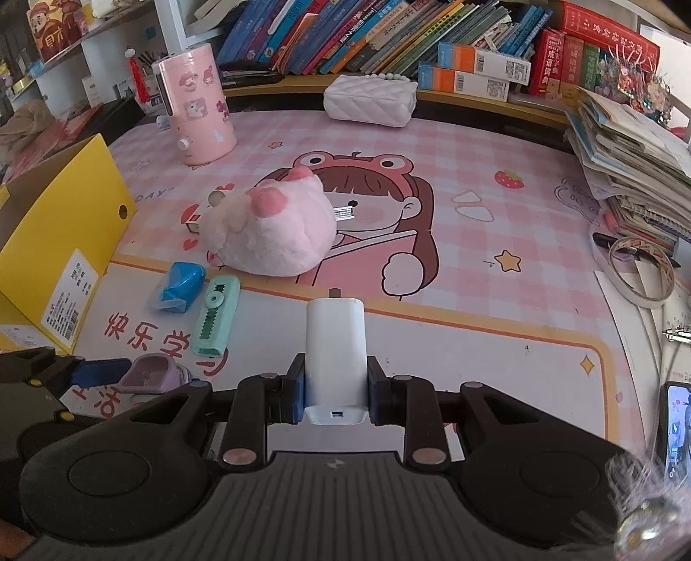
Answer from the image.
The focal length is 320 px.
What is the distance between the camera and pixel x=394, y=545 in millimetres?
34 mm.

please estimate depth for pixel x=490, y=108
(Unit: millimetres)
395 mm.

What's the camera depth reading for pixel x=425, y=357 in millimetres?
204 mm.

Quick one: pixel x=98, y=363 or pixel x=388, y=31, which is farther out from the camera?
Pixel x=388, y=31.

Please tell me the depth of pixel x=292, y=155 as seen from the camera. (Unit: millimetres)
381 mm.

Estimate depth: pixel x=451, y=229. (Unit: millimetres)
276 mm.

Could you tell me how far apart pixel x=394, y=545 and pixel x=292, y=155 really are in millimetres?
406 mm.

